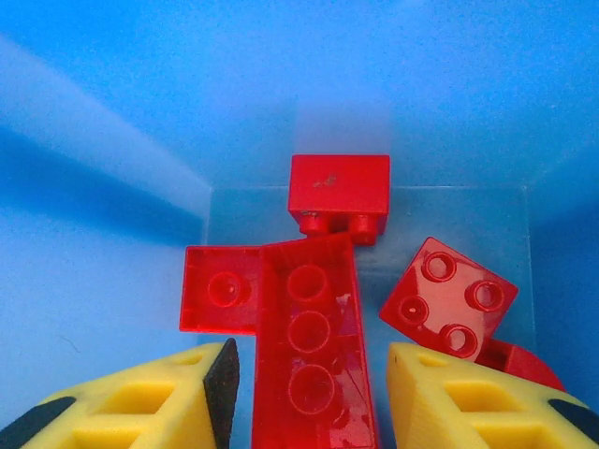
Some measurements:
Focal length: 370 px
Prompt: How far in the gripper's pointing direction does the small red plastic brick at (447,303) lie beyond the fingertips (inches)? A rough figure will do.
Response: approx. 1 inch

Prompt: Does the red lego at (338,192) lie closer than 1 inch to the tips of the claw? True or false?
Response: false

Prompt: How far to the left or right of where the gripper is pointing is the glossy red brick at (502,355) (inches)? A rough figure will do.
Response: right 2 inches

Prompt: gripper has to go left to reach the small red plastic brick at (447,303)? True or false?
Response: false

